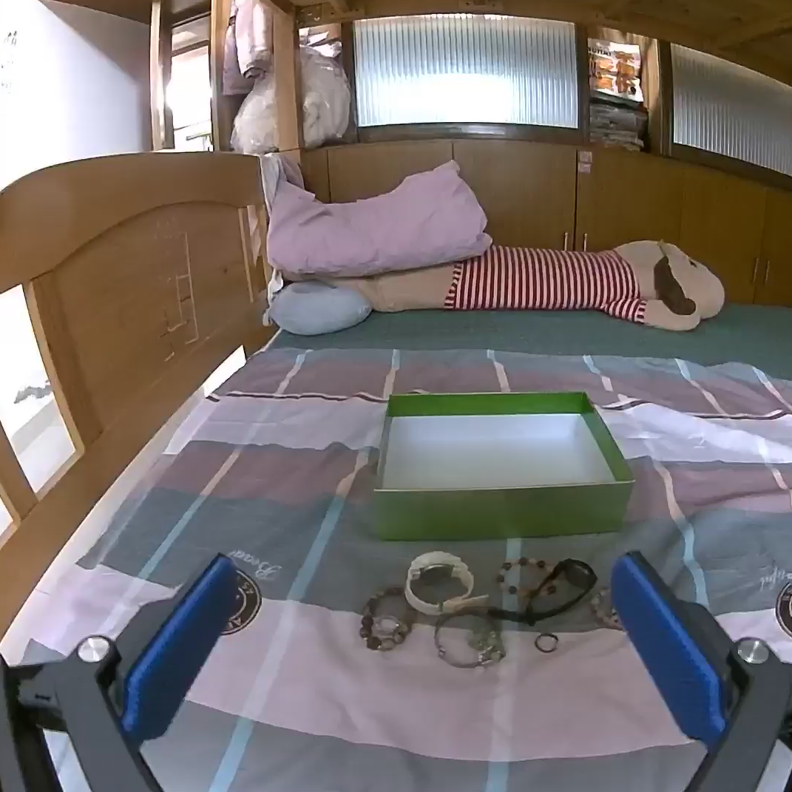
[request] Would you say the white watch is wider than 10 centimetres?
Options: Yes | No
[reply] No
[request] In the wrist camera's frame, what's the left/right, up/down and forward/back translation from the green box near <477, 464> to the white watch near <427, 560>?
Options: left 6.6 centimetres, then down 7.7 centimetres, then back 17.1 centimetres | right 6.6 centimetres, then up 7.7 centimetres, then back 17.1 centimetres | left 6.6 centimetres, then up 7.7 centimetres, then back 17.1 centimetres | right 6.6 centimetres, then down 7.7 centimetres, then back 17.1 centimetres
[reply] left 6.6 centimetres, then down 7.7 centimetres, then back 17.1 centimetres
